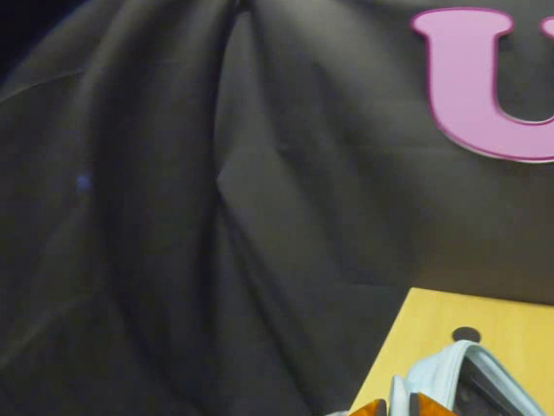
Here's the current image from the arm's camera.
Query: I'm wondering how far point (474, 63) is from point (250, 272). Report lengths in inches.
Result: About 25.5 inches.
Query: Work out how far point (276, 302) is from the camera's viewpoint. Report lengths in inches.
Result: About 29.1 inches.
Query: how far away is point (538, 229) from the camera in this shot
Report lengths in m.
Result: About 0.410 meters.
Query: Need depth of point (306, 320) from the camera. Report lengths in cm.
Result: About 75.3 centimeters.
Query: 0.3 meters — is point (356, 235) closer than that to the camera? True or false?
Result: False.
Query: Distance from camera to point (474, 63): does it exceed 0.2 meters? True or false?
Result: True.
